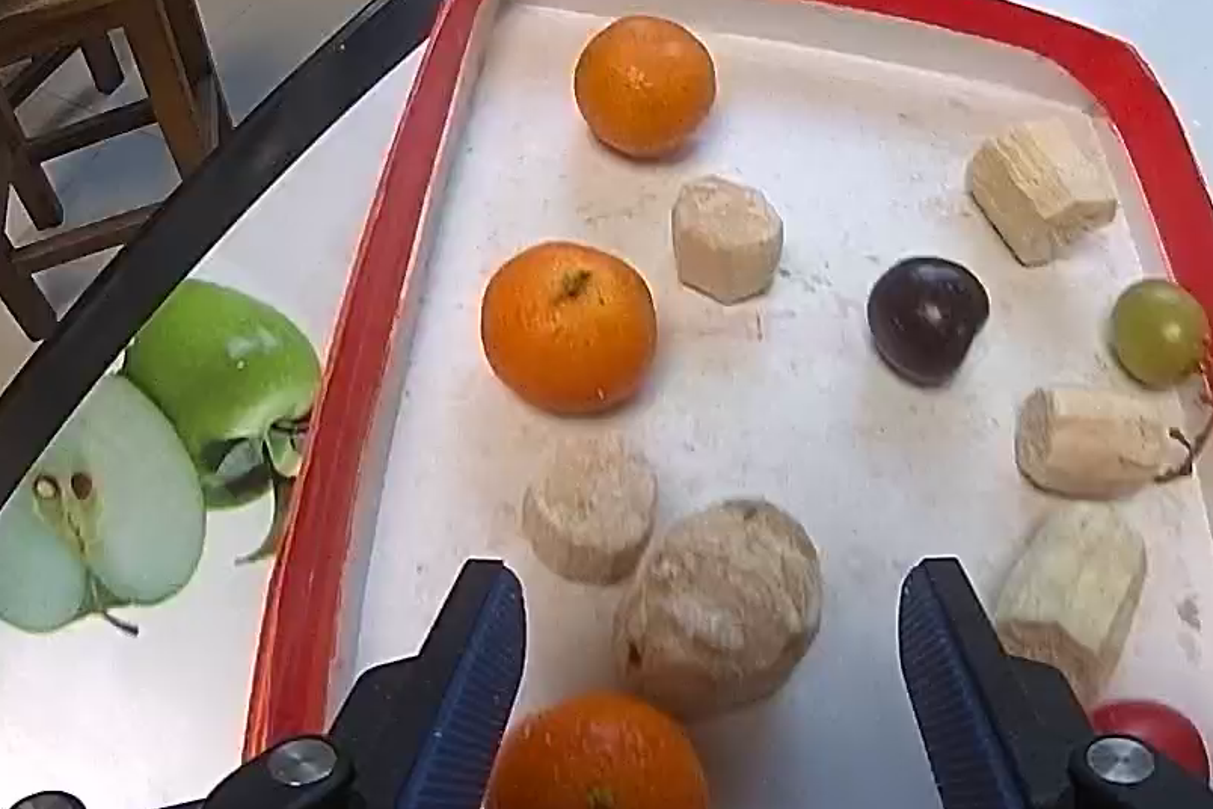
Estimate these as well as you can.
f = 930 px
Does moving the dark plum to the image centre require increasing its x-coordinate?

no

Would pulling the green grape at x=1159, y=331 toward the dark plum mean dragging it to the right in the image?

no

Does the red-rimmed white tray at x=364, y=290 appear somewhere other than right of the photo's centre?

yes

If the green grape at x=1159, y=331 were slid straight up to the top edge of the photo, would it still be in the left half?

no

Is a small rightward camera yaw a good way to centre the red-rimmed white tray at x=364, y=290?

no

